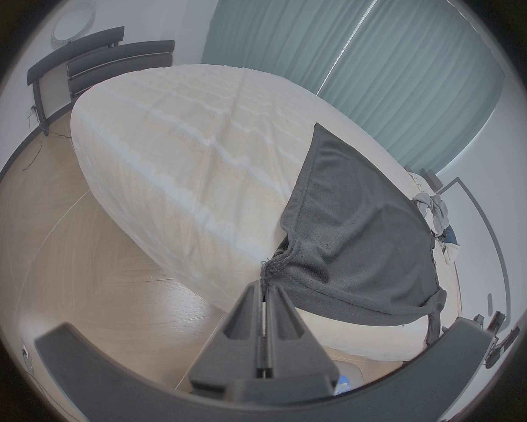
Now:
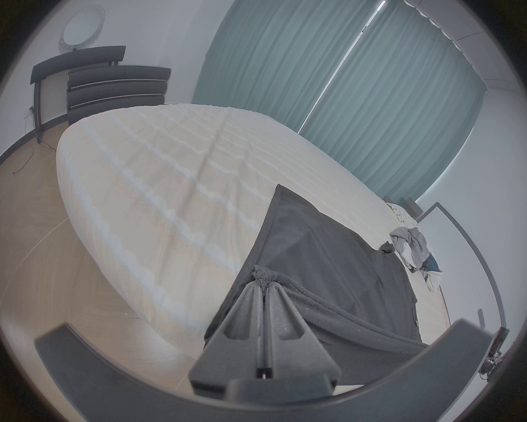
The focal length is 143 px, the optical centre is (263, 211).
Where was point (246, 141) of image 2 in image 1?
[268, 94]
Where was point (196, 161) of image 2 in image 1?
[226, 104]
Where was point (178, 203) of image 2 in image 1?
[215, 133]
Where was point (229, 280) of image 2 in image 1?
[279, 202]
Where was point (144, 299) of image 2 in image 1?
[182, 224]
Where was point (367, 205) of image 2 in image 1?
[390, 167]
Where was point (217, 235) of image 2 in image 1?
[260, 161]
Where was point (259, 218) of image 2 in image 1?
[297, 153]
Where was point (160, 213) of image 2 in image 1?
[197, 140]
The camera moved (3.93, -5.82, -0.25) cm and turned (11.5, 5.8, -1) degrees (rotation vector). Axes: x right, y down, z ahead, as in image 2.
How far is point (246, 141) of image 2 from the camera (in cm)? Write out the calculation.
In image 1: (268, 94)
Lens distortion: too large to triangulate
Depth by eye ≈ 44.6 cm
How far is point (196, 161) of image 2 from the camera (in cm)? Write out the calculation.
In image 1: (226, 104)
Lens distortion: too large to triangulate
Depth by eye ≈ 25.6 cm
